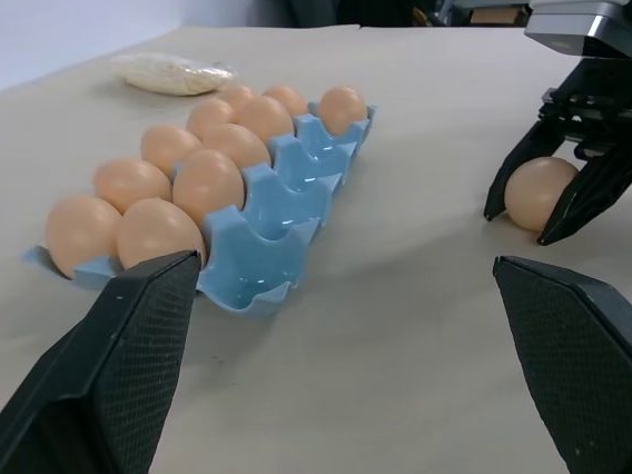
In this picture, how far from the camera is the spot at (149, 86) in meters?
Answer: 0.563
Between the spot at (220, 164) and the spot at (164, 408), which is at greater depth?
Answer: spot at (220, 164)
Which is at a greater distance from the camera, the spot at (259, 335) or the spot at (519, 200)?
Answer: spot at (519, 200)
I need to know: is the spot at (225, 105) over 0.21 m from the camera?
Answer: yes
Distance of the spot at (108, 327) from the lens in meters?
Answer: 0.065
